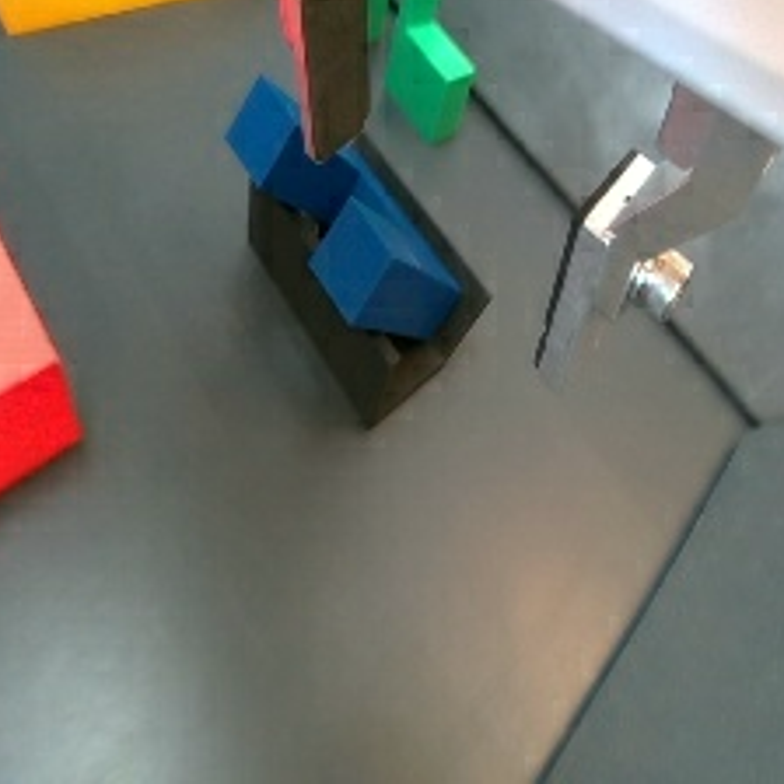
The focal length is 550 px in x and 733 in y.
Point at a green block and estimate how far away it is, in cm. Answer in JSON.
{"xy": [428, 75], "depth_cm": 40.2}
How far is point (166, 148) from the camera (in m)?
0.349
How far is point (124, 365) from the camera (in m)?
0.275
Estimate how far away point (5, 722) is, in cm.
20.0
